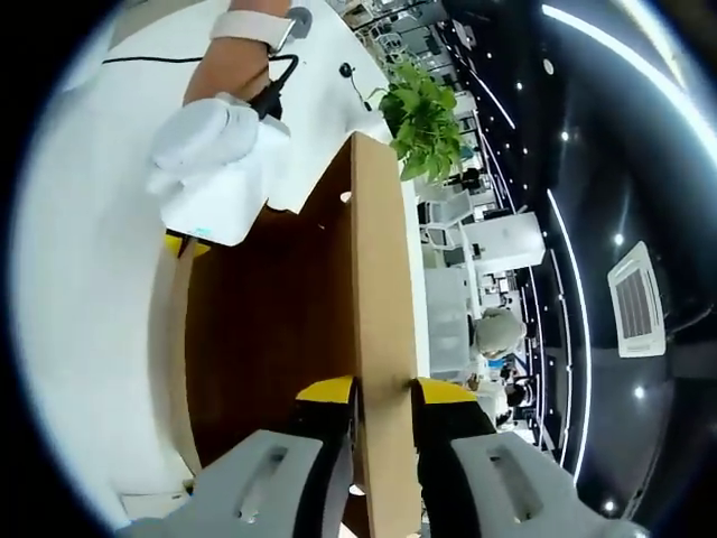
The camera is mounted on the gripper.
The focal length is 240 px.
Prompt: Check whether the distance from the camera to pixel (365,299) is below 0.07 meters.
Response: no

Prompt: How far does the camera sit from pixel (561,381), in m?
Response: 3.38

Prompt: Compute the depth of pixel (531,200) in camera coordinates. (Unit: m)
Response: 4.31

